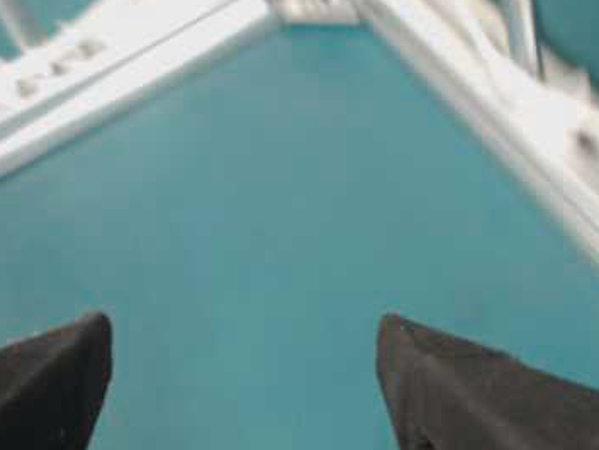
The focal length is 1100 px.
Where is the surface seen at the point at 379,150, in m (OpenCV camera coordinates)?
(0.031, -0.029, 0.444)

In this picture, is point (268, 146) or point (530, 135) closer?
point (530, 135)

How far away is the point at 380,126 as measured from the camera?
17.79 inches

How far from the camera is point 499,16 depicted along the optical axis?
0.427 m

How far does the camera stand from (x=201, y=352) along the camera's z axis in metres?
0.402

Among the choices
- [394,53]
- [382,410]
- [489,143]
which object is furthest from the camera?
[394,53]

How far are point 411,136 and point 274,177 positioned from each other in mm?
57

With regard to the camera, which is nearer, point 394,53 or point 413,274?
point 413,274

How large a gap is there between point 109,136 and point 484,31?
17.0cm

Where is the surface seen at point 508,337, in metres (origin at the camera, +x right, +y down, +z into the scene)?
(0.071, 0.038, 0.378)

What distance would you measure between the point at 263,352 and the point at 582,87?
0.471 ft

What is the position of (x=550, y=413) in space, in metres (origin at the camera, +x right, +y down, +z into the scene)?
(0.023, 0.017, 0.100)

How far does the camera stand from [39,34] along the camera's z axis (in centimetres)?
47.9

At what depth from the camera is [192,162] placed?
0.465 meters

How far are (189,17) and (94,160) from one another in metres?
0.076

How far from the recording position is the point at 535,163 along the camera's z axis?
398mm

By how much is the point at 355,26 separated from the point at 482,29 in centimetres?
8.8

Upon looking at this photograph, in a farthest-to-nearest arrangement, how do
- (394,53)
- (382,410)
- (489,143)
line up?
(394,53)
(489,143)
(382,410)

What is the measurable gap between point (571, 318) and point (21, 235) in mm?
227

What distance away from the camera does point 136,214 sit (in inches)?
17.82

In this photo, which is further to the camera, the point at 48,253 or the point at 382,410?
the point at 48,253

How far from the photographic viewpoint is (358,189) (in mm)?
434

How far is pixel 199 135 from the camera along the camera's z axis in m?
0.474
